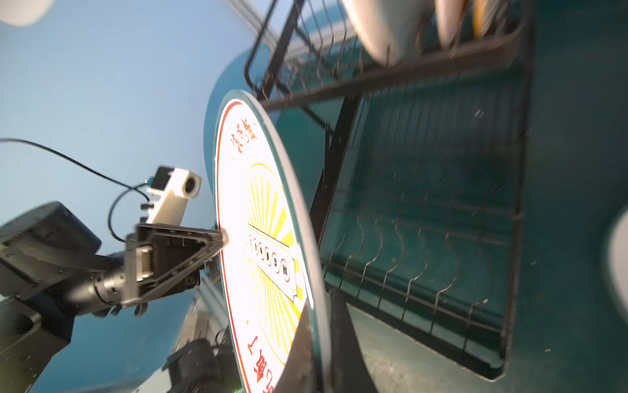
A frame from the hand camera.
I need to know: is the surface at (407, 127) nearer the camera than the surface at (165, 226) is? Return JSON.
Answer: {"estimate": false}
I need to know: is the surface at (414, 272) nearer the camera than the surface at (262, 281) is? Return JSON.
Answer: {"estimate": false}
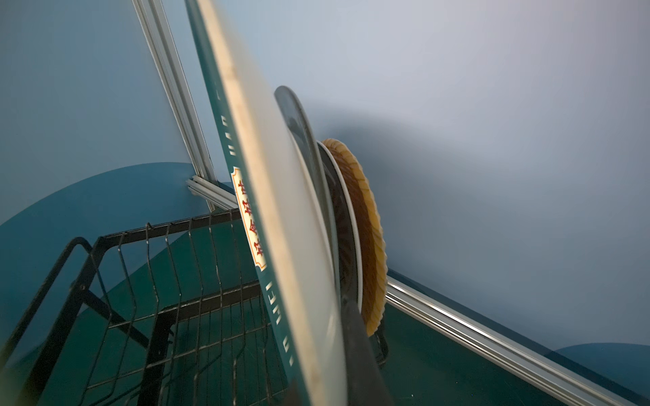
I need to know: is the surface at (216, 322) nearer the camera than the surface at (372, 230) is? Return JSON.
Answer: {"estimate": false}
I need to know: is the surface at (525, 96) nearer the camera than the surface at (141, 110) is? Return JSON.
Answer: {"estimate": true}
